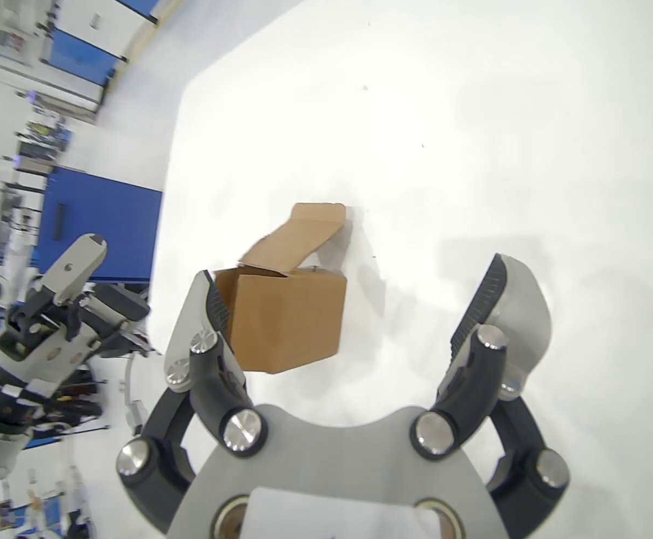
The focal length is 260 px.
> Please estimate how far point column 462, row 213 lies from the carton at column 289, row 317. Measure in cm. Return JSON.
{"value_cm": 16.1}
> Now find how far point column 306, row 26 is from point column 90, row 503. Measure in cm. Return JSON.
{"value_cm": 511.7}
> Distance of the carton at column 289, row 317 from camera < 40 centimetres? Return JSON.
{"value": true}
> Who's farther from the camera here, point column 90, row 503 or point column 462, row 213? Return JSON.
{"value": "point column 90, row 503"}
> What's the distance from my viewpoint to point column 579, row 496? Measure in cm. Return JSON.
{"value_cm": 14.6}
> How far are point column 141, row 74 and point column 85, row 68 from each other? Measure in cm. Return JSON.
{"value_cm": 157.7}
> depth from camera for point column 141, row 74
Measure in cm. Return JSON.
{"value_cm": 332.3}
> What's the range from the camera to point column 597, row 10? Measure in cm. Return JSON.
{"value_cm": 14.9}
